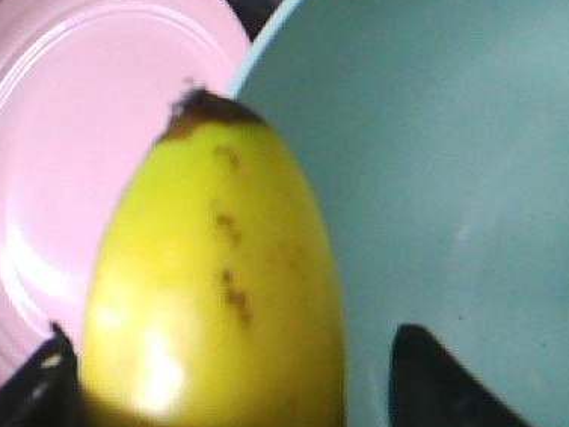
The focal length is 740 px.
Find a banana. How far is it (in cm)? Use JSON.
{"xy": [212, 358], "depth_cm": 9.2}
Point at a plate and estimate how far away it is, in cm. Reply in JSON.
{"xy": [52, 97], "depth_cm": 34.6}
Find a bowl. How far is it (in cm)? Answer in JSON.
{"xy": [477, 77], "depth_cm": 20.3}
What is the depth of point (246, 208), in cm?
9.8
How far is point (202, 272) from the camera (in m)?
0.094
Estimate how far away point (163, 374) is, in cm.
9.3
